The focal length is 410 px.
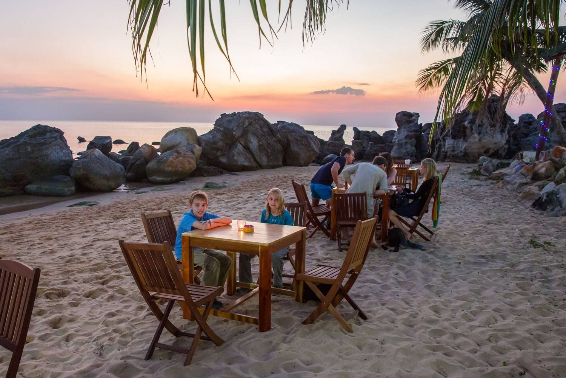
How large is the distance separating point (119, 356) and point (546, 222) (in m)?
7.45

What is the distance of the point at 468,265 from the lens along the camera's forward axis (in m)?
5.32

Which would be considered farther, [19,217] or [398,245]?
[19,217]

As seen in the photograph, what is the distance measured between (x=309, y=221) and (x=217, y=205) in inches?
153

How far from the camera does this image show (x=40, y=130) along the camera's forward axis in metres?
14.6

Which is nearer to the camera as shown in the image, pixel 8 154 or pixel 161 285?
pixel 161 285

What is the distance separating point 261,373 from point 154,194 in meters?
11.1

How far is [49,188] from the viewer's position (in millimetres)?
13211

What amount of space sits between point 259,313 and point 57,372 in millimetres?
1537

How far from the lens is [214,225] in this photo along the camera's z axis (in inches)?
154

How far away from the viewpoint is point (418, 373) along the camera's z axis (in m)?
2.82

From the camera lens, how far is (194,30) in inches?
41.2

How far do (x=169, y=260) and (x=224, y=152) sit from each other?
51.3ft

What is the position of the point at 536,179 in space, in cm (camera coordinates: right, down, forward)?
(659, -25, 1058)

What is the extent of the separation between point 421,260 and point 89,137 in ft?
214

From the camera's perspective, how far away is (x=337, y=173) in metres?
7.16

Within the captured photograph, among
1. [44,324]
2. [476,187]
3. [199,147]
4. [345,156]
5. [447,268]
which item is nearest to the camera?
[44,324]

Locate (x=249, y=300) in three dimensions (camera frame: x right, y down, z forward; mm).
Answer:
(-349, 1163, 4262)

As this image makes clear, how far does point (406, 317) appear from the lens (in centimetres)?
378

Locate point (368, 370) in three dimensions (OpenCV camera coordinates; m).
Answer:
(0.60, 1.27, 2.85)

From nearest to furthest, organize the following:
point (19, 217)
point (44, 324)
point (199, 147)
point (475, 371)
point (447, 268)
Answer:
point (475, 371)
point (44, 324)
point (447, 268)
point (19, 217)
point (199, 147)

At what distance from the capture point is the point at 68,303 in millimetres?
4180

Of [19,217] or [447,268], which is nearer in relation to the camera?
[447,268]
